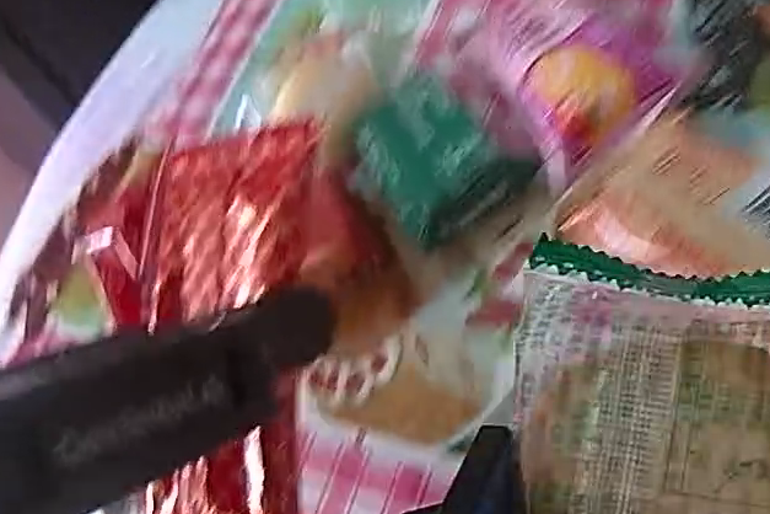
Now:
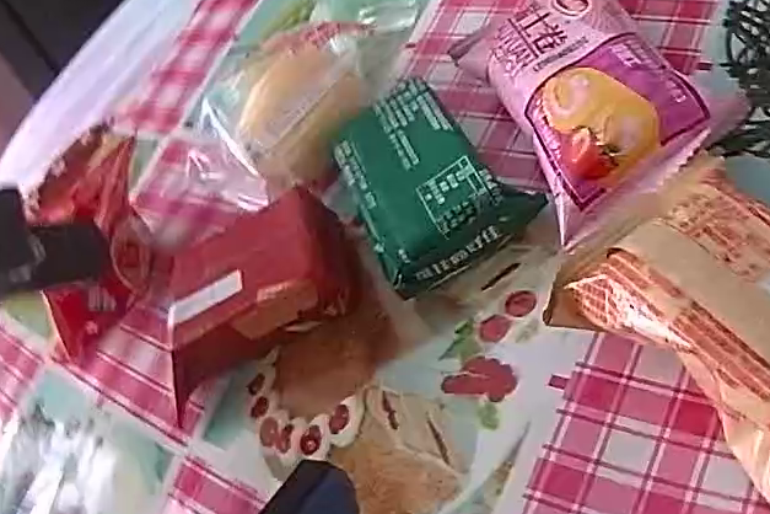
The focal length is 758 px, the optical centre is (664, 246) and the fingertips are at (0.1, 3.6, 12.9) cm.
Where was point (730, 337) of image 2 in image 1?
[692, 251]
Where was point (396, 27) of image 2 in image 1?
[400, 29]
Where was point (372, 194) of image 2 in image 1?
[391, 172]
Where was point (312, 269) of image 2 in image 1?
[344, 239]
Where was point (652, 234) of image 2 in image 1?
[628, 176]
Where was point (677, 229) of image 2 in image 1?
[647, 169]
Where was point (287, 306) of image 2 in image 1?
[325, 273]
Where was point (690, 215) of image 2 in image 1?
[658, 158]
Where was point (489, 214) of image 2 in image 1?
[493, 178]
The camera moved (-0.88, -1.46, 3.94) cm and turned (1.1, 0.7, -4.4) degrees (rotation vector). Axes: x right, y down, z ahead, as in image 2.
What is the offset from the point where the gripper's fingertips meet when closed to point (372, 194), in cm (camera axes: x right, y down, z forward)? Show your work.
Same point in image 1: (391, 172)
Lens distortion: too large to triangulate
Depth ≈ 22.6 cm
Right of the camera ≈ -9.2 cm
Down from the camera ≈ -1.6 cm
Offset = (right, down, depth) - fingertips = (-9.2, -1.6, 22.6) - (0.1, 3.6, 12.9) = (-9.3, -5.2, 9.7) cm
Would closing now pinch that exact spot? no
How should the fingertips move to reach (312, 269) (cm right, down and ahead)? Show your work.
Same point in image 1: (344, 239)
Lens distortion: too large to triangulate
Depth ≈ 21.5 cm
Right of the camera ≈ -10.8 cm
Down from the camera ≈ 0.7 cm
Offset = (right, down, depth) - fingertips = (-10.8, 0.7, 21.5) - (0.1, 3.6, 12.9) = (-10.9, -2.9, 8.6) cm
Would closing now pinch that exact spot? no
